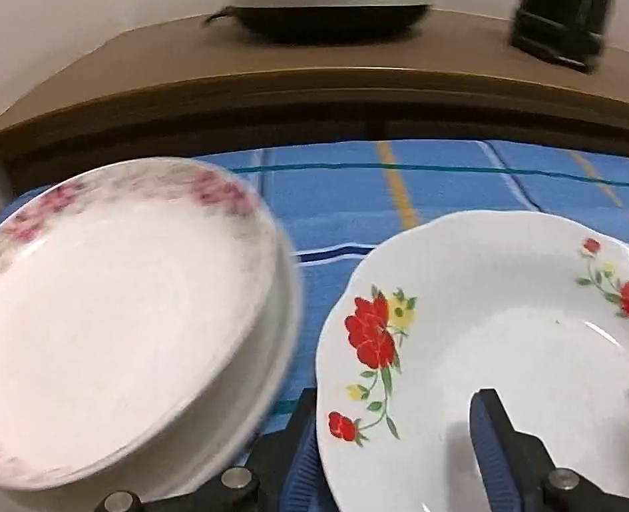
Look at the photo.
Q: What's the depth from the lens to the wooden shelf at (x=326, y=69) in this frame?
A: 27.5 cm
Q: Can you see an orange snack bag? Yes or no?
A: No
